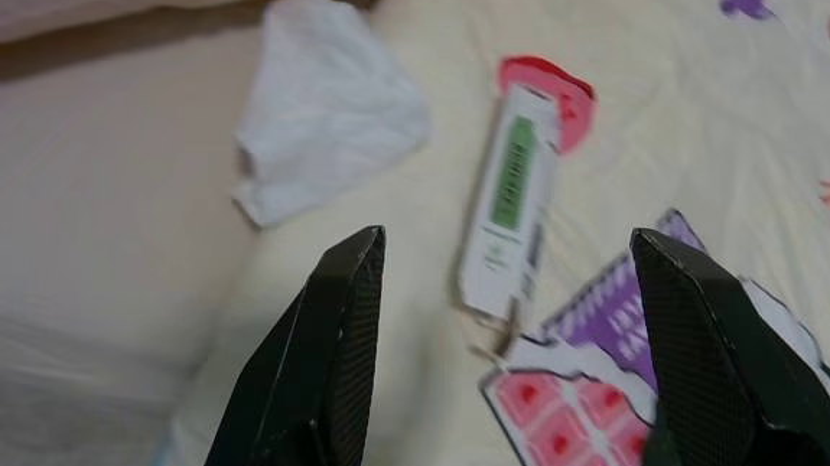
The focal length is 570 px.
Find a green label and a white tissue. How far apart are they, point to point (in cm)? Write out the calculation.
Green label: at (521, 140), depth ≈ 32.4 cm
White tissue: at (335, 114), depth ≈ 28.6 cm
Difference across the image ≈ 9.8 cm
Depth difference = 32.4 - 28.6 = 3.8 cm
Distance = √(difference across the image² + depth difference²) = √(9.8² + 3.8²) = 10.5 cm
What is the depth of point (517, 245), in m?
0.291
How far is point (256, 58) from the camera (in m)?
0.349
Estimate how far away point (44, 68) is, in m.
0.312
